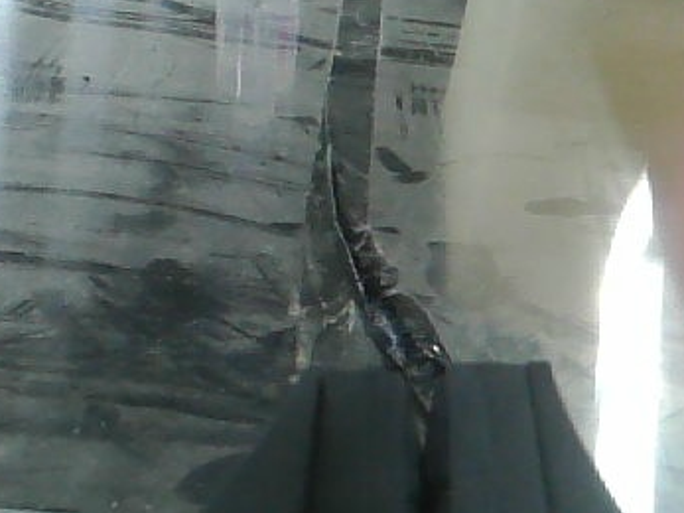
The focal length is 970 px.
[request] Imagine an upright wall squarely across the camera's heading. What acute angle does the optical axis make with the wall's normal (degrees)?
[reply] 36
